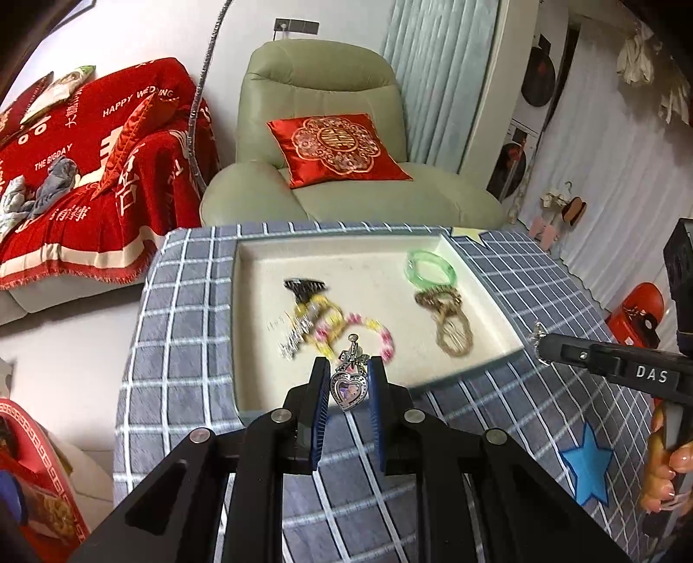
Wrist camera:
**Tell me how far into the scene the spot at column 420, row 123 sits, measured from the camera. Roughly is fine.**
In this image, the depth of the spot at column 420, row 123 is roughly 42 in.

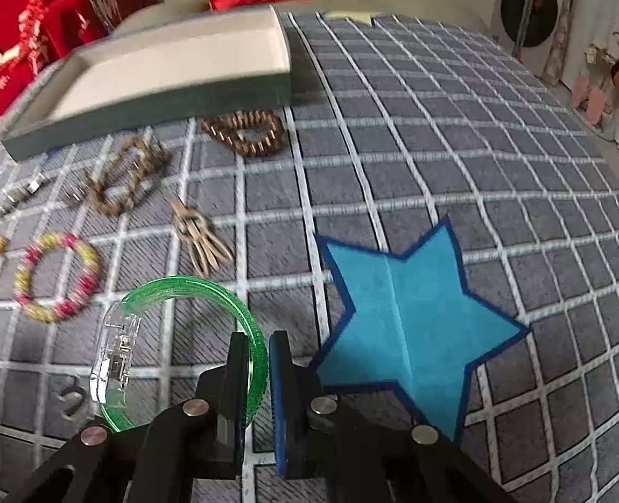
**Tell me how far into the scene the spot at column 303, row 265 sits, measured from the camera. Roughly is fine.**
In this image, the depth of the spot at column 303, row 265 is roughly 7 in.

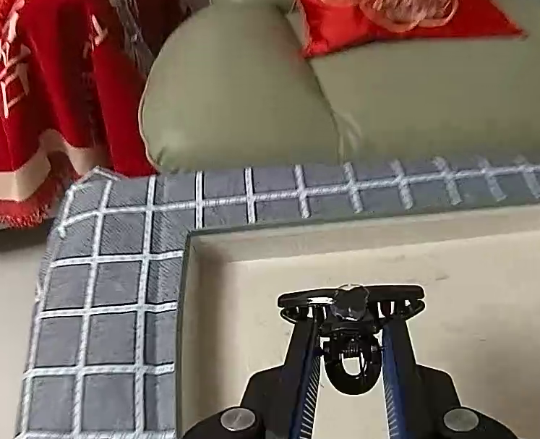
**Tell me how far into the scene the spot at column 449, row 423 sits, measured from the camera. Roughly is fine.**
In this image, the depth of the spot at column 449, row 423 is roughly 3 in.

